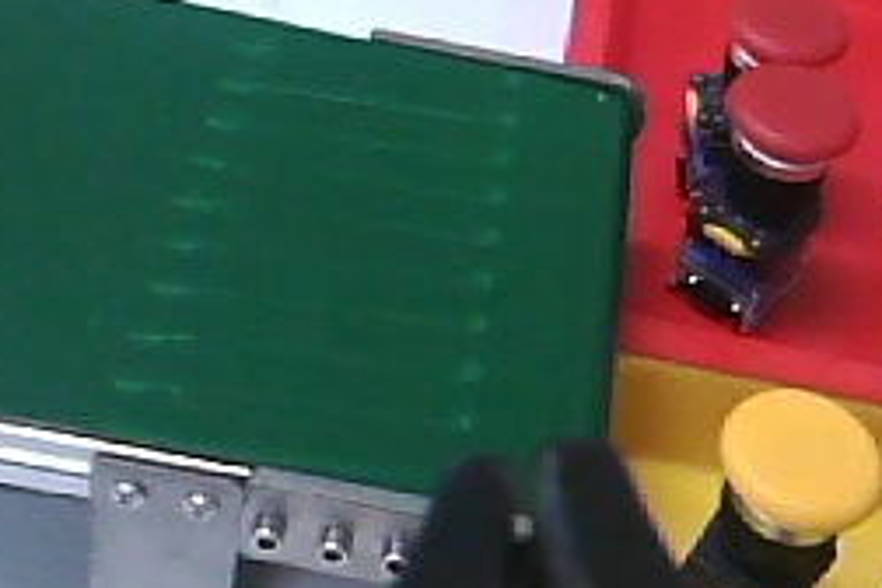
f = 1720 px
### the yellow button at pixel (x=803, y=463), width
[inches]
1.4 in or so.

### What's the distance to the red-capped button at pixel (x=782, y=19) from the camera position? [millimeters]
About 510 mm.

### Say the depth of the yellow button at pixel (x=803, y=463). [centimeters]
It's about 38.8 cm away.

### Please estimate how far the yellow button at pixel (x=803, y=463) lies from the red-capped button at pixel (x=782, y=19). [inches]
Best guess: 6.4 in.

